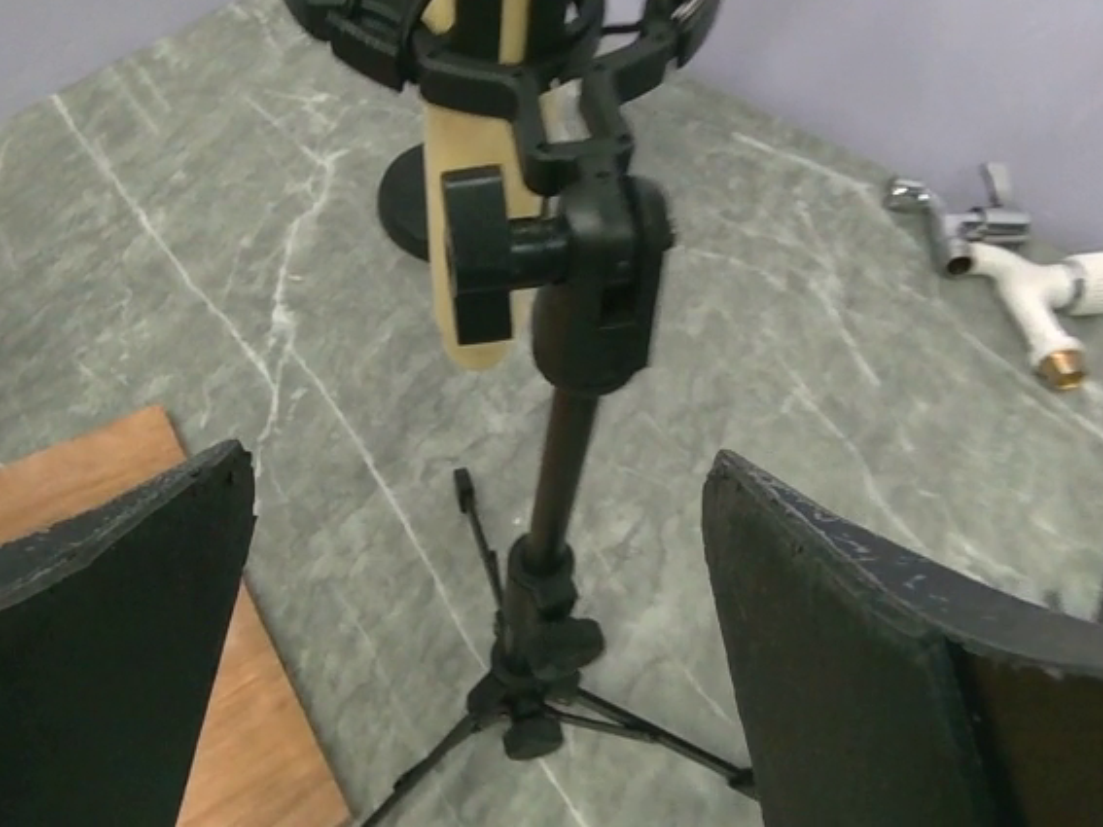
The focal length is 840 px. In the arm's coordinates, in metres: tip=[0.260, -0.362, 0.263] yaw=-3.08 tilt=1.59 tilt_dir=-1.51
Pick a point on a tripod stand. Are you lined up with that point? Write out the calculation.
Tripod stand: pixel (590, 248)
Going straight down, the gripper lands at: (455, 804)
Offset right in the image ≈ 0.015 m
Offset up in the image ≈ 0.011 m
Image right, in the arm's axes = (cos(yaw), sin(yaw)) = (cos(-3.08), sin(-3.08)) = (-0.998, -0.062)
Image up, in the arm's axes = (-sin(yaw), cos(yaw)) = (0.062, -0.998)
Move = offset right * image right + offset up * image up = 0.015 * (-0.998, -0.062) + 0.011 * (0.062, -0.998) = (-0.014, -0.012) m
Goal = tip + move = (0.260, -0.362) + (-0.014, -0.012) = (0.246, -0.374) m
Length of the move = sqrt((-0.014)^2 + (-0.012)^2) = 0.018 m
Lined up (within 0.02 m)? 0.018 < 0.02, so yes
